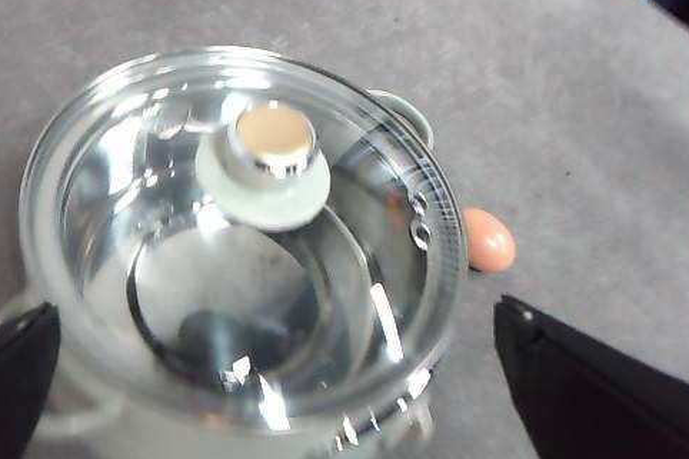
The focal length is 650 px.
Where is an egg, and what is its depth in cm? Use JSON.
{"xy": [491, 245], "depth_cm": 51.0}
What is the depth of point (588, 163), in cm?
63.8
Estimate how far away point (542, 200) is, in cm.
59.5
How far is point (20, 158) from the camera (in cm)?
51.0
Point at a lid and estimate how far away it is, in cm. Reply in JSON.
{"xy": [272, 289], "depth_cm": 44.1}
